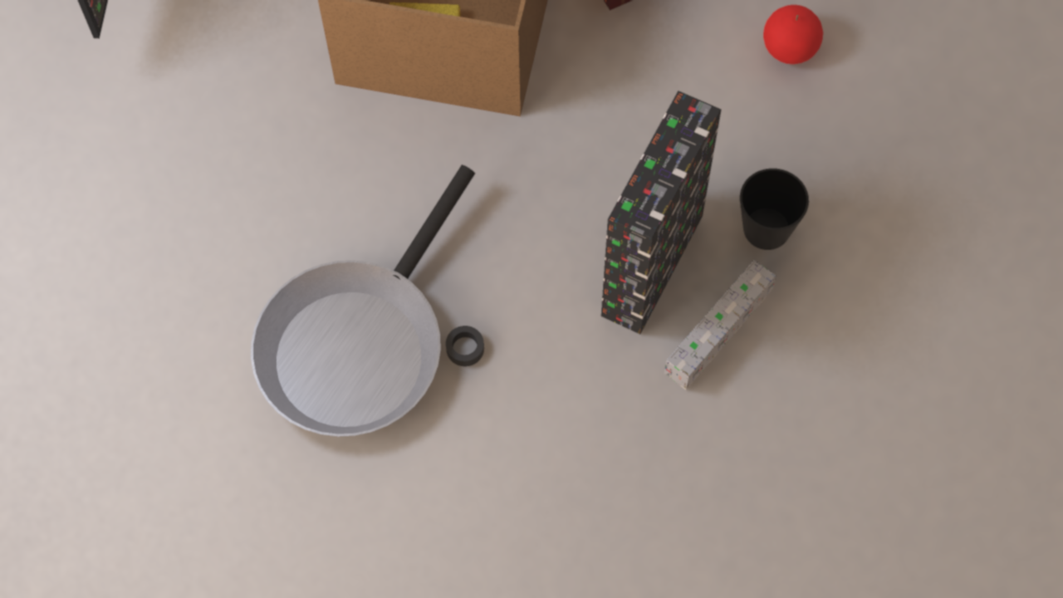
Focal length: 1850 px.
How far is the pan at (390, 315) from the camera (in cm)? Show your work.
True size ~ 19.1 cm
Opposite edges: (353, 260), (432, 378)
Size in pixels = sqrt((432 - 353)**2 + (378 - 260)**2) = 142 px
Distance from the camera = focal length * true size / size in pixels = 1850 * 19.1 / 142 = 248.8 cm
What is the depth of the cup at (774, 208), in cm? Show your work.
True size ~ 10.3 cm
Opposite edges: (774, 169), (774, 248)
Size in pixels = 248 - 169 = 79 px
Distance from the camera = focal length * true size / size in pixels = 1850 * 10.3 / 79 = 241.2 cm
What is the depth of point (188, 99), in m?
2.531
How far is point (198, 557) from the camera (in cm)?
227.2
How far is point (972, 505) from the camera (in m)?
2.292
